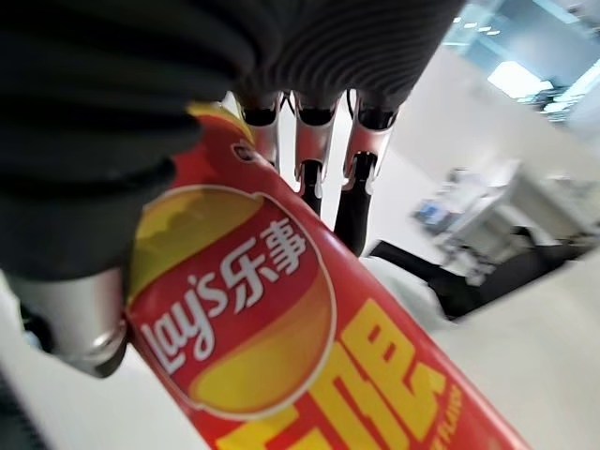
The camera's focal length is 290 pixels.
Q1. depth check: pixel (313,183) beyond pixel (160,113)?
A1. Yep

Q2. depth check: pixel (322,357) beyond pixel (363,136)?
A2. Nope

Q3. Tell me how far into the scene pixel (149,315) sits, measured from the camera.
A3. Approx. 0.074 metres

Q4. Find the depth of pixel (342,417).
A4. Approx. 0.068 metres

Q5. Give me the direct distance from pixel (313,183) to pixel (322,357).
A5. Approx. 0.107 metres

Q6. Depth reading at pixel (252,273)?
A6. Approx. 0.076 metres

